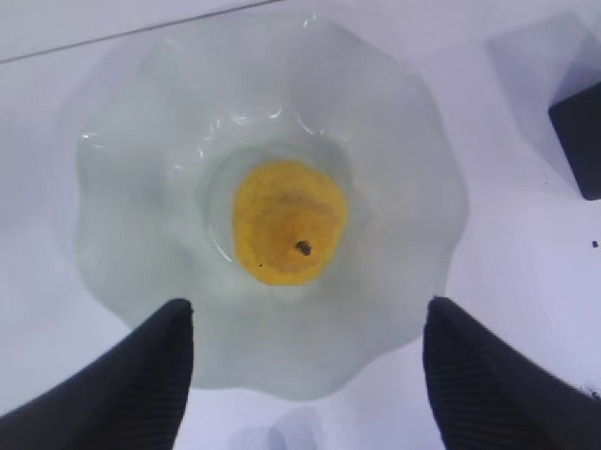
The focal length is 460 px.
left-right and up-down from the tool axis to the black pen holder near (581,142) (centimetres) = right by 18, up by 0
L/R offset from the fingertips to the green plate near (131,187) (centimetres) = left by 11
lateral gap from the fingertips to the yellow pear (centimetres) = left by 1
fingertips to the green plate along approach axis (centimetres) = 17
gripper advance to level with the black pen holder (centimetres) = 20
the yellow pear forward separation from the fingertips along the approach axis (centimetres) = 17
